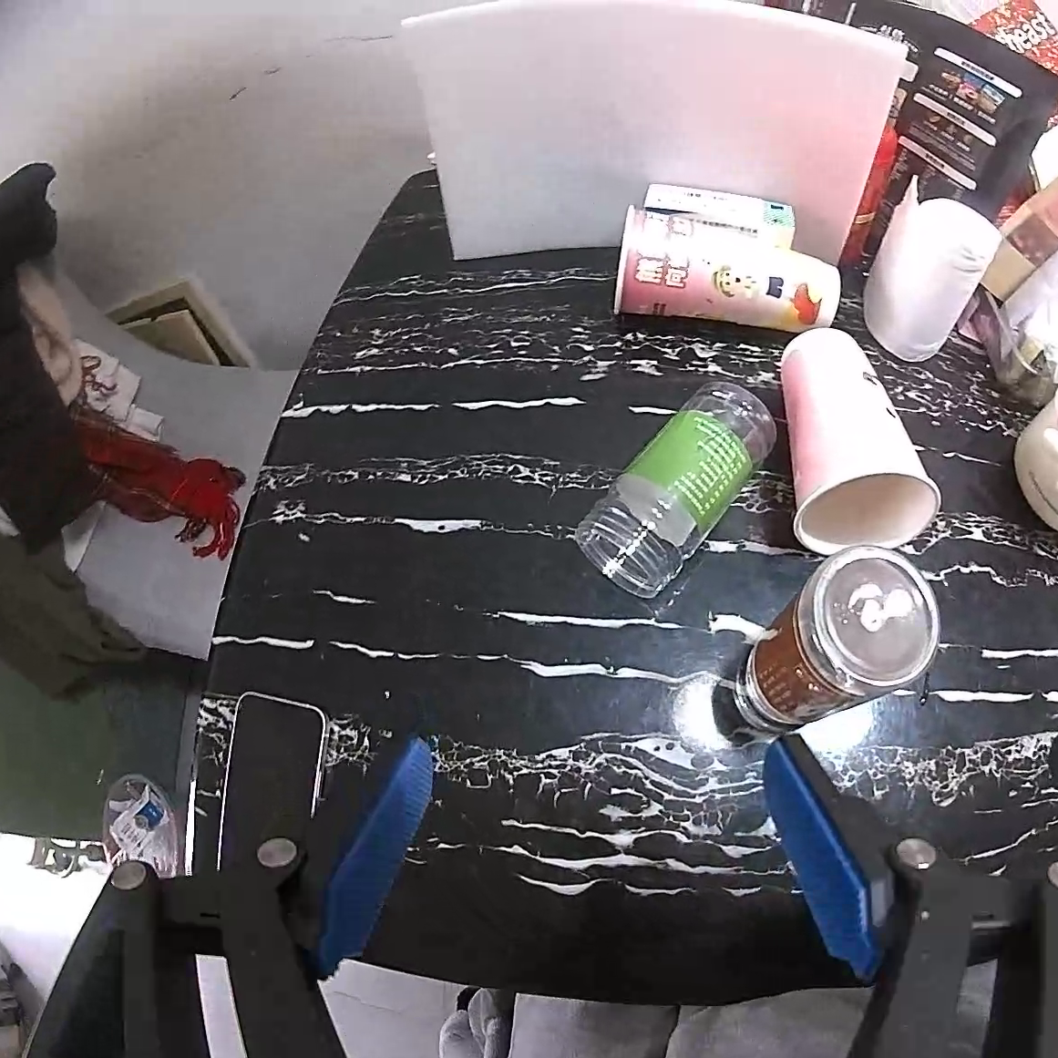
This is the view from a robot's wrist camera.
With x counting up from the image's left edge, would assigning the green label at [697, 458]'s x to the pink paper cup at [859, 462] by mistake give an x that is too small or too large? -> too small
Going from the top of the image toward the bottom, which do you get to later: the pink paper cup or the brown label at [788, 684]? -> the brown label
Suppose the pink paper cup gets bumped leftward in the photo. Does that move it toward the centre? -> yes
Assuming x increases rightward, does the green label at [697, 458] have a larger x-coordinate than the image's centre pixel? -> yes
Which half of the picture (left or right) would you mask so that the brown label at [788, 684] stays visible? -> left
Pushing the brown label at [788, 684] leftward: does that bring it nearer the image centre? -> yes
